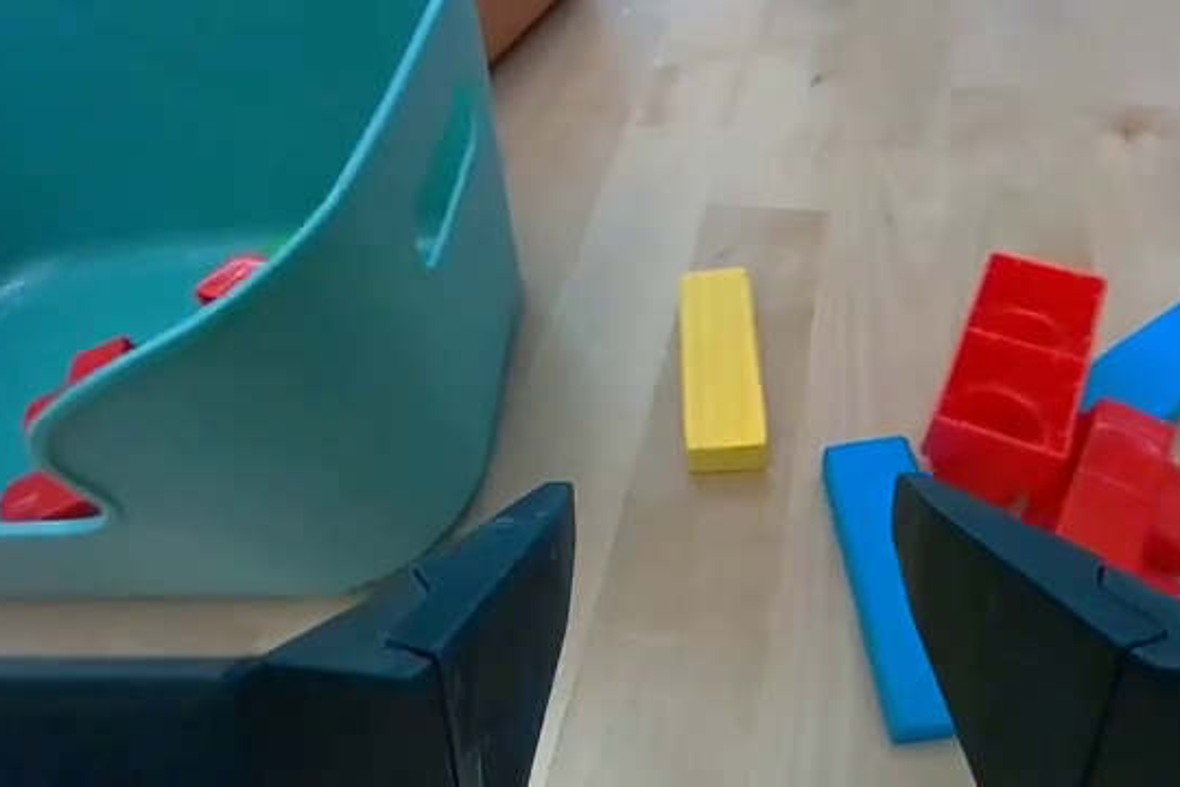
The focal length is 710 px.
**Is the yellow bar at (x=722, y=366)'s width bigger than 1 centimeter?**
yes

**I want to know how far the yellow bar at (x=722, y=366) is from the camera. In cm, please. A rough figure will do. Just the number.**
22

